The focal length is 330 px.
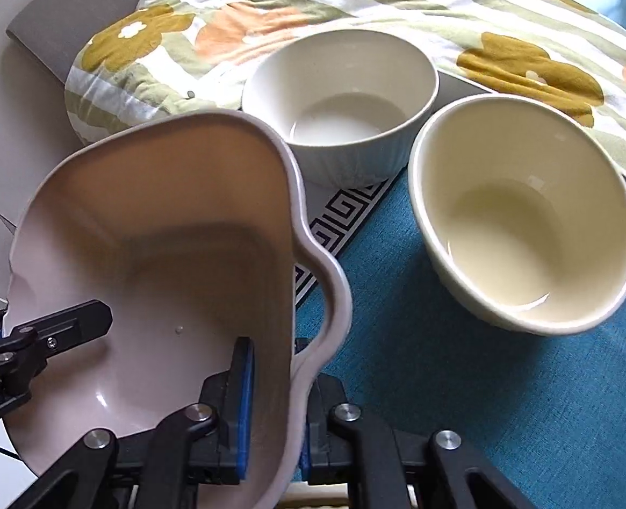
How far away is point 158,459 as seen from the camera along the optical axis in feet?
0.181

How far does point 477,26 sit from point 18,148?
3.951ft

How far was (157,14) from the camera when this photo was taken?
1.943 feet

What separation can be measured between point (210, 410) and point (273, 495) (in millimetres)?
28

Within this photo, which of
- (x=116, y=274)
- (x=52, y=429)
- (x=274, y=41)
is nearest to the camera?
(x=52, y=429)

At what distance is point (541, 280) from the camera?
13.5 cm

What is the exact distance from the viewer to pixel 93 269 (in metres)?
0.157

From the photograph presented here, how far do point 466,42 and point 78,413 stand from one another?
2.191ft

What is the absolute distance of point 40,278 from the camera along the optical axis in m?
0.130

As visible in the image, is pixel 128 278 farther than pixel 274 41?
No

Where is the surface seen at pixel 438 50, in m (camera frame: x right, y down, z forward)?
(0.217, -0.332, 0.441)

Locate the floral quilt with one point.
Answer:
(429, 0)

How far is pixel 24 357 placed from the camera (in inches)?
3.60

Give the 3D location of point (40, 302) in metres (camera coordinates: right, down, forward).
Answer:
(-0.139, 0.024, 0.126)

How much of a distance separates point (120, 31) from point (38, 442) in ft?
2.784

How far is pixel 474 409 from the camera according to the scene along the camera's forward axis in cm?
12.3

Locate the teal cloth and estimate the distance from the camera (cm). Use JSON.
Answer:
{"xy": [509, 408], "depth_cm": 11.8}

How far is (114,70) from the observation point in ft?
1.733

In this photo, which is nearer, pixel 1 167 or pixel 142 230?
pixel 142 230
